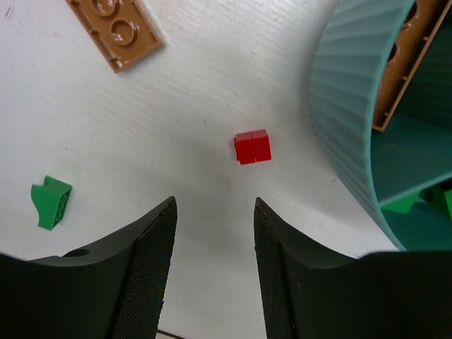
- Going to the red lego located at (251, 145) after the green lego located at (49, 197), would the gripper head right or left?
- Right.
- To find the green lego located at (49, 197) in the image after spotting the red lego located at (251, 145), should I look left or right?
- Left.
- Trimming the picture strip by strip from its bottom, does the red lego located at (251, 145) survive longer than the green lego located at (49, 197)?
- Yes.
